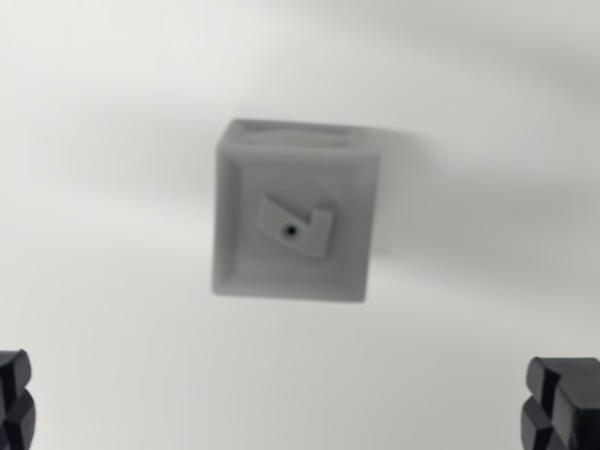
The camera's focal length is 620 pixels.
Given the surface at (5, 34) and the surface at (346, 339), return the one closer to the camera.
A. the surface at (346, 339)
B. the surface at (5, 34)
B
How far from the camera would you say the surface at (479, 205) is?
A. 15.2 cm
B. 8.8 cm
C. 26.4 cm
C
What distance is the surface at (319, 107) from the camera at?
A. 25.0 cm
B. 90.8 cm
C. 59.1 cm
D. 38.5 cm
A
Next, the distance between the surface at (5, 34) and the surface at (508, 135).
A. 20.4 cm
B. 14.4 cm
A
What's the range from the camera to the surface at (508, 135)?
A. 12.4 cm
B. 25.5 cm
B
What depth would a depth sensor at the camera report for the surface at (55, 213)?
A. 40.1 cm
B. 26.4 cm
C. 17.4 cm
B
